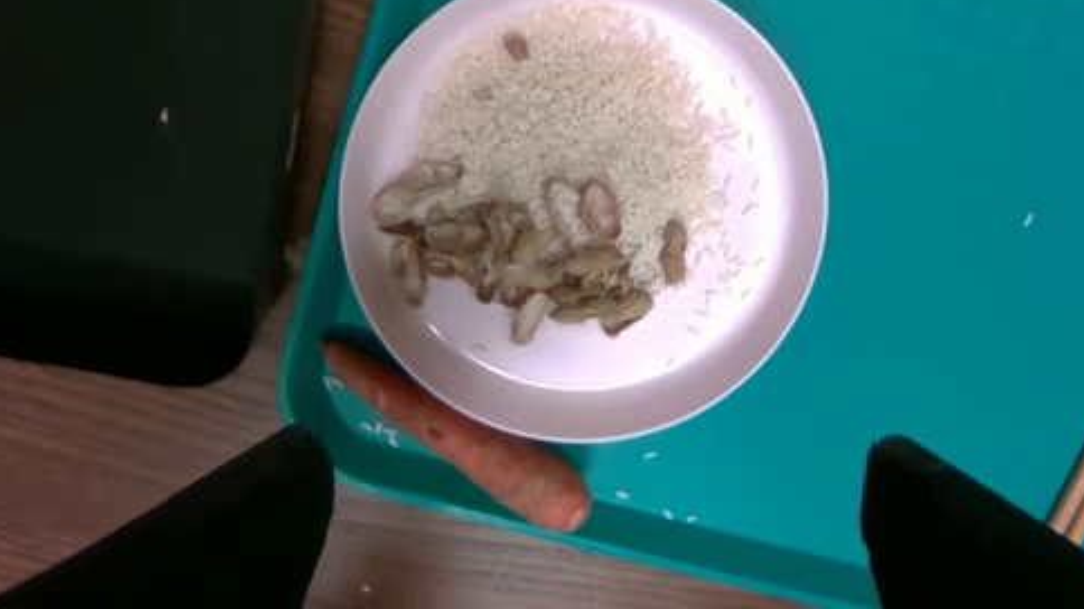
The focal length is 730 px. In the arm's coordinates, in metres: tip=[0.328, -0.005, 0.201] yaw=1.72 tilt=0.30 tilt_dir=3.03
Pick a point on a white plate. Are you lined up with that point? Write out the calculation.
White plate: pixel (581, 386)
Going straight down, the gripper lands at: (556, 216)
Offset right in the image ≈ 0.012 m
Offset up in the image ≈ -0.077 m
Image right, in the arm's axes = (cos(yaw), sin(yaw)) = (cos(1.72), sin(1.72)) = (-0.149, 0.989)
Image up, in the arm's axes = (-sin(yaw), cos(yaw)) = (-0.989, -0.149)
Move = offset right * image right + offset up * image up = 0.012 * (-0.149, 0.989) + (-0.077) * (-0.989, -0.149) = (0.074, 0.023) m
Target = tip + move = (0.328, -0.005) + (0.074, 0.023) = (0.402, 0.018) m
Distance to move = sqrt(0.074^2 + 0.023^2) = 0.077 m
Lined up (within 0.02 m)? 0.077 >= 0.02, so no
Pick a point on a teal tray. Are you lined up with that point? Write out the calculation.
Teal tray: pixel (1033, 72)
Going straight down, the gripper lands at: (556, 216)
Offset right in the image ≈ 0.199 m
Offset up in the image ≈ 0.058 m
Image right, in the arm's axes = (cos(yaw), sin(yaw)) = (cos(1.72), sin(1.72)) = (-0.149, 0.989)
Image up, in the arm's axes = (-sin(yaw), cos(yaw)) = (-0.989, -0.149)
Move = offset right * image right + offset up * image up = 0.199 * (-0.149, 0.989) + 0.058 * (-0.989, -0.149) = (-0.087, 0.188) m
Target = tip + move = (0.328, -0.005) + (-0.087, 0.188) = (0.241, 0.183) m
Distance to move = sqrt((-0.087)^2 + 0.188^2) = 0.207 m
Lined up (within 0.02 m)? 0.207 >= 0.02, so no
